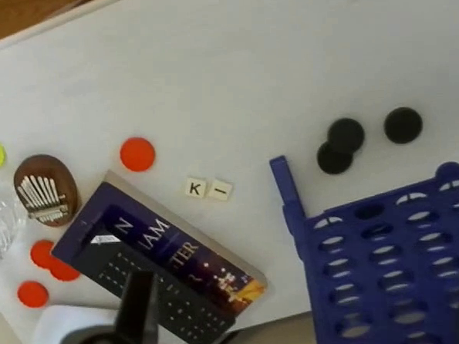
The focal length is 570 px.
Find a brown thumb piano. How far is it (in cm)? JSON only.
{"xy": [45, 190], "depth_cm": 52.5}
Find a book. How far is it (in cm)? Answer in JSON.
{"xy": [202, 254], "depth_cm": 54.8}
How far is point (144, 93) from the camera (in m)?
0.494
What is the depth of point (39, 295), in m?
0.607
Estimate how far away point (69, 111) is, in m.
0.507
